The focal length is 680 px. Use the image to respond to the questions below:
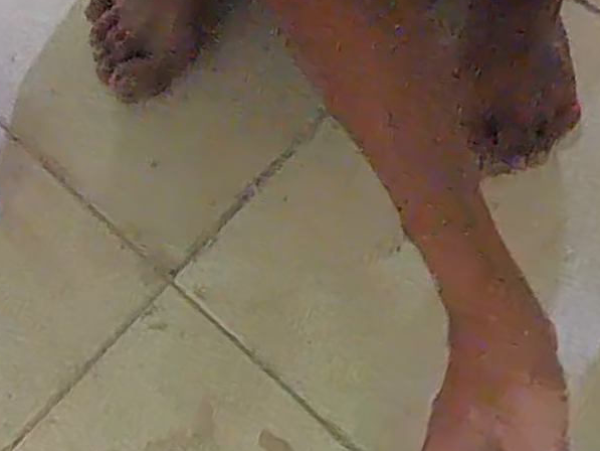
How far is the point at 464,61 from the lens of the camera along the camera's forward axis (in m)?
0.46

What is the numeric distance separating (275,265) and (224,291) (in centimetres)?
4.3

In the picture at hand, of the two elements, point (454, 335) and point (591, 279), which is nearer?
point (454, 335)

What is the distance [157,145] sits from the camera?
525mm

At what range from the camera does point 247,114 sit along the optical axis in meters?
0.52

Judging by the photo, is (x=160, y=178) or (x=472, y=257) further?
(x=160, y=178)

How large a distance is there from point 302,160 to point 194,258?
0.365 feet

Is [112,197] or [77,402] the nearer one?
[77,402]

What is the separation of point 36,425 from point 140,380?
0.08 meters

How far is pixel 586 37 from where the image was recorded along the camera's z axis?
57.3 cm

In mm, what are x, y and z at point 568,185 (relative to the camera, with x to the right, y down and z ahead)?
(204, -31, 555)

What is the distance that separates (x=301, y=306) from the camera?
1.658 feet

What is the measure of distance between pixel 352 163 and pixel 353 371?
0.15 metres

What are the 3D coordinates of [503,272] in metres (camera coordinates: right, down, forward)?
(0.099, 0.023, 0.356)

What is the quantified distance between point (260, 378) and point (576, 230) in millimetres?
263

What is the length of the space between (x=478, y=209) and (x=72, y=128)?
322mm

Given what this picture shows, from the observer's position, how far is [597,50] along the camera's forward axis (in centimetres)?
57.5

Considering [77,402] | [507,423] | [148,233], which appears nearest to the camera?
[507,423]

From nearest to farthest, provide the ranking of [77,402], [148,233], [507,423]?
[507,423] < [77,402] < [148,233]

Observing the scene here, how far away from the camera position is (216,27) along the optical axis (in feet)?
1.73

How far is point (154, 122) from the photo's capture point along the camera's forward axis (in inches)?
20.81

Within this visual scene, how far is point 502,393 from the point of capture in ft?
1.13

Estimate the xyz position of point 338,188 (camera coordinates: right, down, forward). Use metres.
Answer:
(0.028, -0.028, 0.523)
